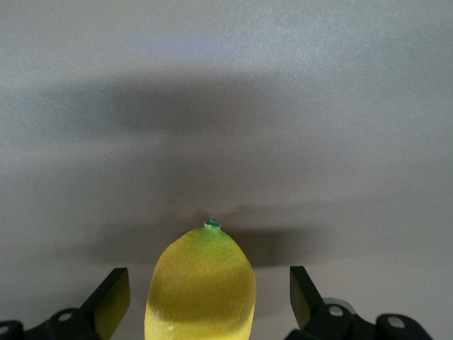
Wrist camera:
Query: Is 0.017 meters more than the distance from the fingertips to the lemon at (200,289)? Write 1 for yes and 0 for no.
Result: 0
